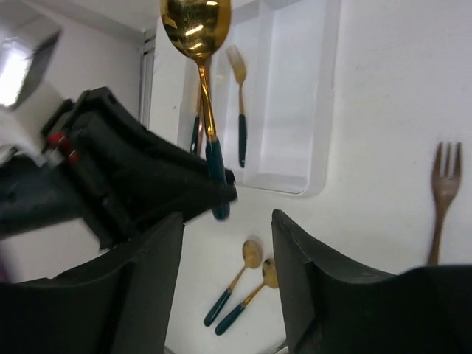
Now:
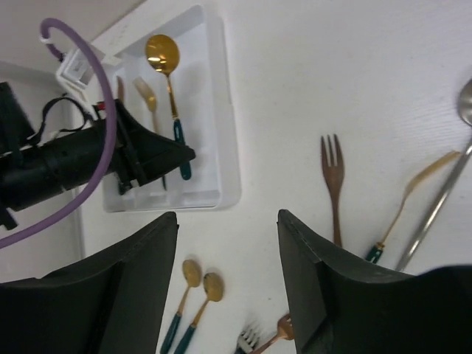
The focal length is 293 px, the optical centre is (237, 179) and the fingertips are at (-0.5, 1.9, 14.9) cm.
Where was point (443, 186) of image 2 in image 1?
out of view
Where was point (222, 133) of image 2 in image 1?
[321, 118]
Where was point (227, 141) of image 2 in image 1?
[324, 129]
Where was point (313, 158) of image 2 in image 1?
[423, 164]
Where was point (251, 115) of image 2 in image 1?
[355, 105]
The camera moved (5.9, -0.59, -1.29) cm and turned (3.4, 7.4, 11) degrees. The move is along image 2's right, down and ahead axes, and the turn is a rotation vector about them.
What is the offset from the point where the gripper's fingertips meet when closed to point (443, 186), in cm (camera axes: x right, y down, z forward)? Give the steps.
Same point in image 1: out of view, so can't triangulate
Estimated depth ≈ 25.9 cm
Right of the camera ≈ 18.5 cm
Down from the camera ≈ 0.7 cm
From the fingertips = (right, down, depth) − fingertips = (18.5, 0.7, 25.9) − (-0.5, 1.9, 14.9) = (19.0, -1.2, 11.0) cm
Would closing now pinch that exact spot? no
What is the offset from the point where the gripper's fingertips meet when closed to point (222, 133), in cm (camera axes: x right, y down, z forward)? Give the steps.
Same point in image 1: (321, 118)
Lens distortion: small
Without the rotation = (321, 118) rotated by (-3.4, -7.4, -11) degrees = (270, 126)
Shift in x = 270 − 222 = 48 px
Pixels from centre = 270 − 237 = 33 px
Depth = (focal length × move right − pixels from centre × move ahead) / shift = (293 × 5.9 − 33 × (-1.29)) / 48 = (1728.7 − (-42.57)) / 48 = 1771.27 / 48 = 36.9 cm
Right of the camera = (x − centre x) × depth / focal length = (222 − 237) × 36.9 / 293 = -1.9 cm
Down from the camera = (y − centre y) × depth / focal length = (133 − 179) × 36.9 / 293 = -5.8 cm
From the fingertips = (right, down, depth) − fingertips = (-1.9, -5.8, 36.9) − (-0.5, 1.9, 14.9) = (-1.4, -7.7, 22.0) cm
Would closing now pinch that exact spot? no
